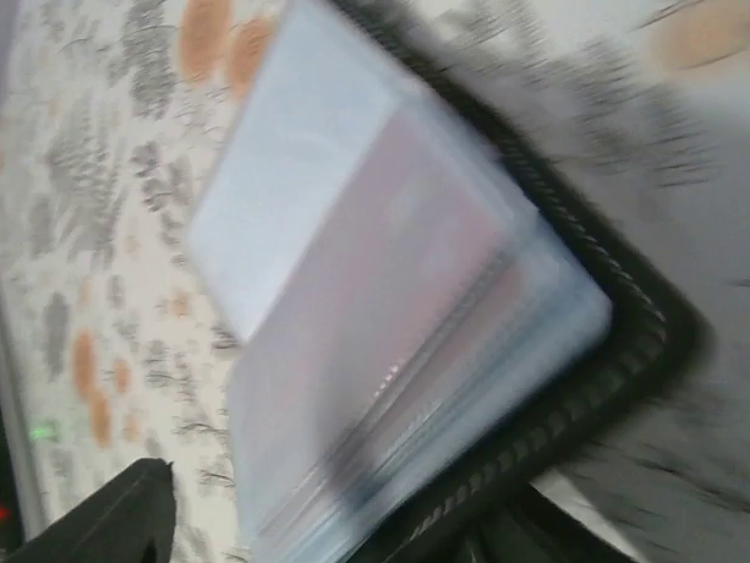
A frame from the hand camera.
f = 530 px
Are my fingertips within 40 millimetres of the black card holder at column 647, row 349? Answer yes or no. no
